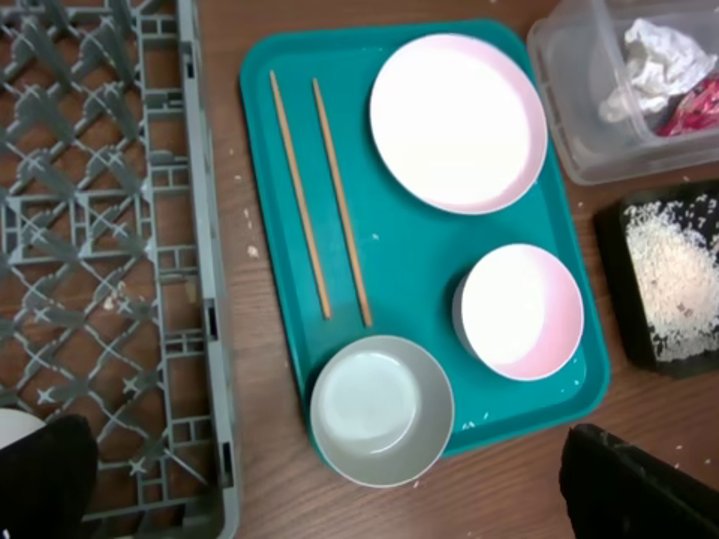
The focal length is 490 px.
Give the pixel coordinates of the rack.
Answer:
(214, 225)

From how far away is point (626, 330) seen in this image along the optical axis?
0.505 meters

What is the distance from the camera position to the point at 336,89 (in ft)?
1.548

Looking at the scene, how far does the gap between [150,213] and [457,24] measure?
1.180ft

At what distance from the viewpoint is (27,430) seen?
1.048 ft

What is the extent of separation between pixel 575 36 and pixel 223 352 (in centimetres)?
43.0

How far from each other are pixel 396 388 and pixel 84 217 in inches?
12.03

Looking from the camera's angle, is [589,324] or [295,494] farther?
[589,324]

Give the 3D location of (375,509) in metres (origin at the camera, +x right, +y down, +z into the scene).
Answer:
(0.013, 0.212, 0.429)

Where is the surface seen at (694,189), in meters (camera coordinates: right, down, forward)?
(0.356, -0.086, 0.537)

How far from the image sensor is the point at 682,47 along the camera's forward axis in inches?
20.82

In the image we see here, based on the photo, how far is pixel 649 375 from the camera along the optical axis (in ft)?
1.697

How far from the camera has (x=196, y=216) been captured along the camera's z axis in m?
0.326

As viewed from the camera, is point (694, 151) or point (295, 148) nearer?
point (295, 148)

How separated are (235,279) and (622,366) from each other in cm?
39.8

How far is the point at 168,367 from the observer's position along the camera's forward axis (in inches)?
15.47

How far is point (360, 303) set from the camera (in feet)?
1.463

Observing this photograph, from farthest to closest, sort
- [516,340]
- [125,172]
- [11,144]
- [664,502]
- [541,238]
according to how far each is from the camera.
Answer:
[541,238]
[516,340]
[11,144]
[125,172]
[664,502]
